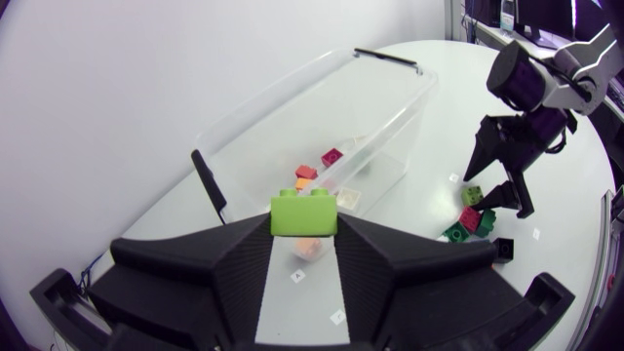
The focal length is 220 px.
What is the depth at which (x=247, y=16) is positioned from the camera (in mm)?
426

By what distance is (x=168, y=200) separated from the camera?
46.5 cm

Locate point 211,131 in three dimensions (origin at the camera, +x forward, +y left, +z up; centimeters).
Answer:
(26.9, 11.9, 3.6)

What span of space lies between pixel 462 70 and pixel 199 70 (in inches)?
28.30

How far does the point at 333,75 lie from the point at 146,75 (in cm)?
37.6

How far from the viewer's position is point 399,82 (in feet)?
0.91

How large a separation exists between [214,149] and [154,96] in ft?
0.84

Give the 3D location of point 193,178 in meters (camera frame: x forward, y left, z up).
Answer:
(0.490, 0.265, -0.048)

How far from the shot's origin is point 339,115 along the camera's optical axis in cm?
39.0

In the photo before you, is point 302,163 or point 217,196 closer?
point 217,196

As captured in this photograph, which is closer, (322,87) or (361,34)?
(322,87)

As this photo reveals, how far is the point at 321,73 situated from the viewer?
33.0 centimetres

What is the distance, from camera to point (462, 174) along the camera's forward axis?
0.31 m

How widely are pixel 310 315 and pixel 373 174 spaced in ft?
0.79

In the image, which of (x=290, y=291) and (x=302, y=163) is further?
(x=302, y=163)

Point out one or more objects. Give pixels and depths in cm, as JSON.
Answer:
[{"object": "container", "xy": [255, 110], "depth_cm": 29.6}, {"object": "lime brick", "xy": [304, 212], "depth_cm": 10.1}]

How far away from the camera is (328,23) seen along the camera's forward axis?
571 millimetres

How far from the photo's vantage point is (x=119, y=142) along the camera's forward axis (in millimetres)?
363
